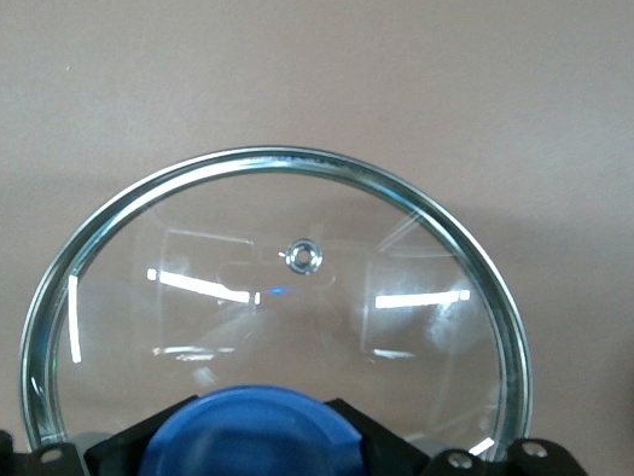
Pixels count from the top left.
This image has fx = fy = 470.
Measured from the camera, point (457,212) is 0.354 m away.
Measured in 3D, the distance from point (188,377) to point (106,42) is 0.243 m.
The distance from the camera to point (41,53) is 0.326 m.
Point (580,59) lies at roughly 0.343 m from the camera.
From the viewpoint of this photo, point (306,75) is 0.336 m away.
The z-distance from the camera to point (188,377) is 0.314 m.
